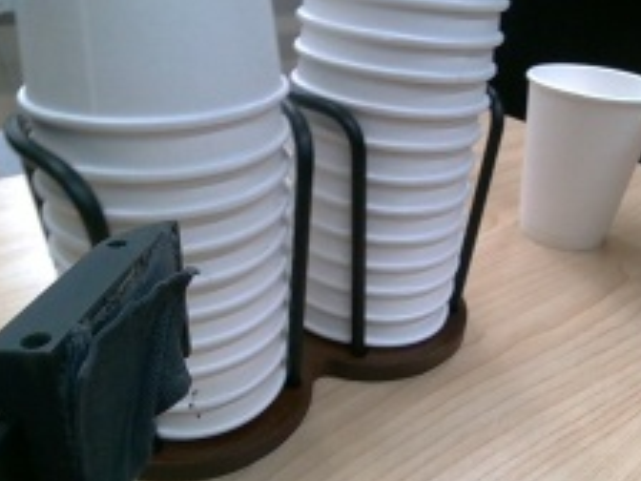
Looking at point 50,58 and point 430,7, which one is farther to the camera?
point 430,7

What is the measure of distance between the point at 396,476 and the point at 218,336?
0.092m

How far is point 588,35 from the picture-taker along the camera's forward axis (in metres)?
1.279

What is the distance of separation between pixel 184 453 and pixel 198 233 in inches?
3.62

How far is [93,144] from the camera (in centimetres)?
18.5

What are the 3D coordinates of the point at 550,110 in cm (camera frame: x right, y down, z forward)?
(14.3, -8.1, 37.6)

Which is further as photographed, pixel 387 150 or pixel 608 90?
pixel 608 90

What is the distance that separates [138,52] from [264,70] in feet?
0.136

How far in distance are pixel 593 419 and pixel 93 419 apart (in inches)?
10.12

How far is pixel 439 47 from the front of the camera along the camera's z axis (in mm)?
231

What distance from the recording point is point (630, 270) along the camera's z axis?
1.287 feet

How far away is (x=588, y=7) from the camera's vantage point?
127.0 centimetres

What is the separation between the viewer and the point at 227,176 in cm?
19.7

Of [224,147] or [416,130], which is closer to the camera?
[224,147]

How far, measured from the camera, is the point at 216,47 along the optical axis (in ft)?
0.602

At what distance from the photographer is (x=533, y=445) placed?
0.259 metres

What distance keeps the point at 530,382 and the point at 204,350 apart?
0.163 meters

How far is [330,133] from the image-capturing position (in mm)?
254

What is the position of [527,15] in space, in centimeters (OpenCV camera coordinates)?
(51.3, -55.5, 150.2)

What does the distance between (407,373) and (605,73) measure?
10.57 inches

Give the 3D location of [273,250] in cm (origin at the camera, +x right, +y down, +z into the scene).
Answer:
(-1.7, 0.4, 22.8)

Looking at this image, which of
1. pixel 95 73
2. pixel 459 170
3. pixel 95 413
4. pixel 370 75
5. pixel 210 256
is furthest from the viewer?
pixel 459 170

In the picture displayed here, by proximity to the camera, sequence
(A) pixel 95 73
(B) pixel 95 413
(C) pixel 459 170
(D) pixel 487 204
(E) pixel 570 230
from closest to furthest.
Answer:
(B) pixel 95 413, (A) pixel 95 73, (C) pixel 459 170, (E) pixel 570 230, (D) pixel 487 204
